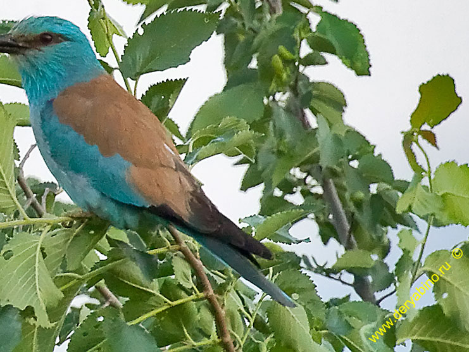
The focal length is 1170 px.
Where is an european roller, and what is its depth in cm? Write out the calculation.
Location: (114, 146)
Edge pixels: (5, 34), (290, 306)
Span in the image = sqrt((290 - 5)^2 + (306 - 34)^2) = 394 px
True span ≈ 27.5 cm
Depth = focal length * true span / span in the image = 1170 * 27.5 / 394 = 81.7 cm
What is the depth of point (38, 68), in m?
0.913
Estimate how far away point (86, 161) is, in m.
0.826
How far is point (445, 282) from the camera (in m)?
0.791
